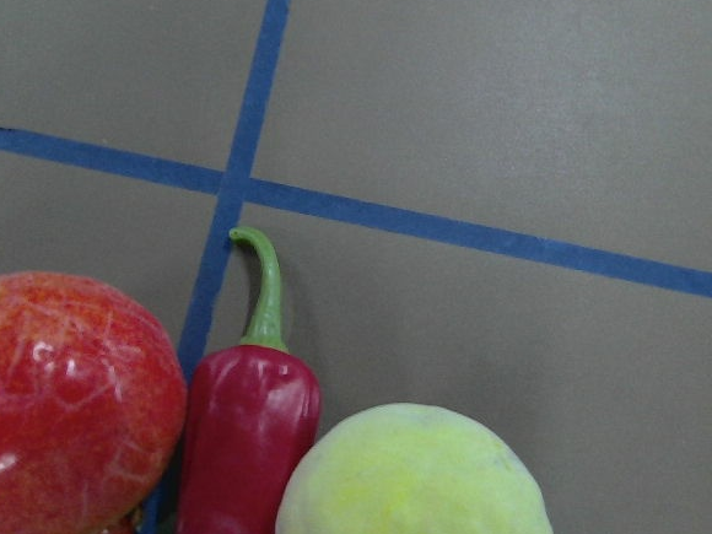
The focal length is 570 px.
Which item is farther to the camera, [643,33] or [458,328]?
[643,33]

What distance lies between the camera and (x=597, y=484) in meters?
0.206

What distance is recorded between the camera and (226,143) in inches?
8.83

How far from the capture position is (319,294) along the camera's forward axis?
21.5cm

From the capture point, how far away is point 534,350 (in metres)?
0.214

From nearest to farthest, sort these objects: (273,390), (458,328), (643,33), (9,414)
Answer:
(9,414) → (273,390) → (458,328) → (643,33)

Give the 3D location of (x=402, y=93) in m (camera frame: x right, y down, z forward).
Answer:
(0.019, -0.071, 0.231)

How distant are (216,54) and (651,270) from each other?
0.636 ft

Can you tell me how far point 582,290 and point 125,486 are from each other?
0.561 ft

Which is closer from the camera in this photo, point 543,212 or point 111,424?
point 111,424

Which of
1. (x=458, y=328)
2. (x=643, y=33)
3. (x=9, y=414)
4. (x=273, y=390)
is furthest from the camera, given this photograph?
(x=643, y=33)

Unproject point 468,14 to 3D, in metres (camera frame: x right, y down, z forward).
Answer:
(0.047, -0.107, 0.238)

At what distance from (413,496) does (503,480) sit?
25 mm

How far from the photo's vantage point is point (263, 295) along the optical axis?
7.85 inches

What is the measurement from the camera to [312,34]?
23.4 cm

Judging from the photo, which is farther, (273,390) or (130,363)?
(273,390)

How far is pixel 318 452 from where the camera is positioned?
15.2 centimetres

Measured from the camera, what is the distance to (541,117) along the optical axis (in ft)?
0.758

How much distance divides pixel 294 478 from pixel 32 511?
0.212 ft

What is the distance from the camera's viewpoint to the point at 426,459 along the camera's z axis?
5.58 inches

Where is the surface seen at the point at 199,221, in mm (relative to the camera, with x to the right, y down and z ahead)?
(-60, -18, 218)

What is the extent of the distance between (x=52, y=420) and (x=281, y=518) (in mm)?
63
